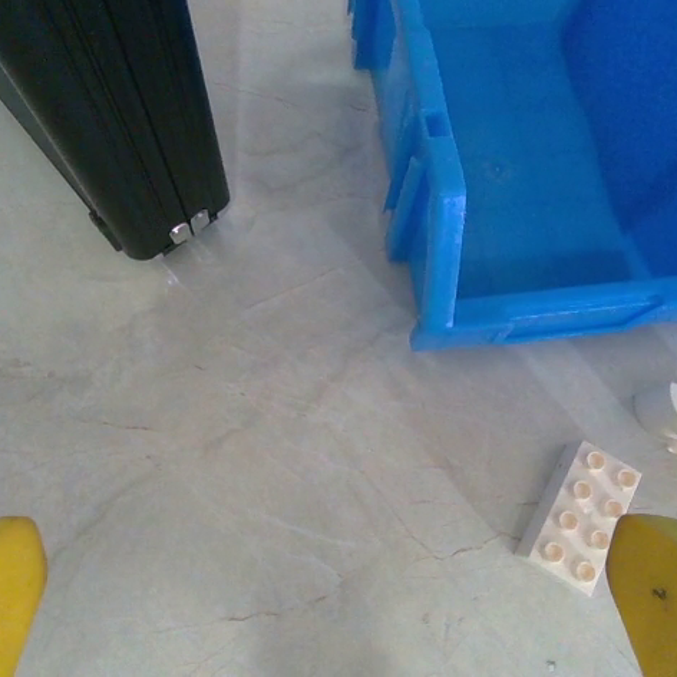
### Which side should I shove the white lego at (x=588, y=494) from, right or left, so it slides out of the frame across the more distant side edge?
right

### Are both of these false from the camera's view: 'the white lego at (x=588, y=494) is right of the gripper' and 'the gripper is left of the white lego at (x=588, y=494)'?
no

